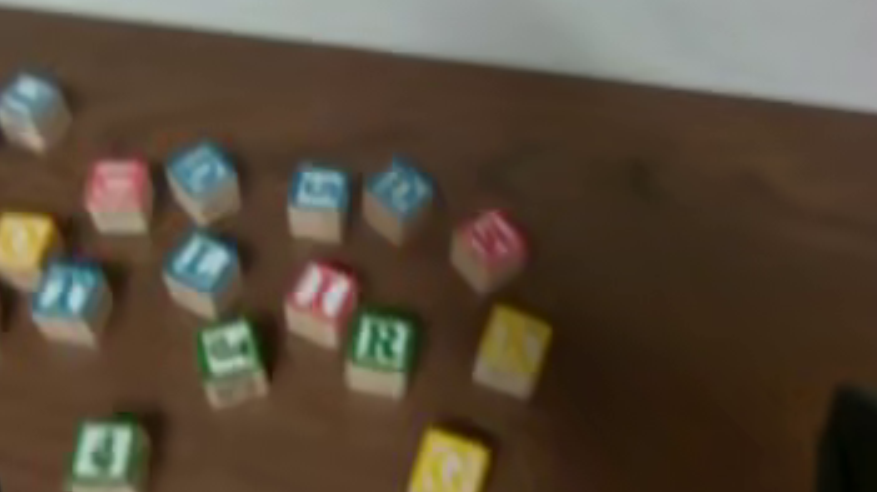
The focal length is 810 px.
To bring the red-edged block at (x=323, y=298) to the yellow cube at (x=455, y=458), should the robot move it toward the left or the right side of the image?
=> Right
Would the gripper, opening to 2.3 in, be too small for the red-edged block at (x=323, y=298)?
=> No
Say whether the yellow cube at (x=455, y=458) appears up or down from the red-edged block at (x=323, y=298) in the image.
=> Down
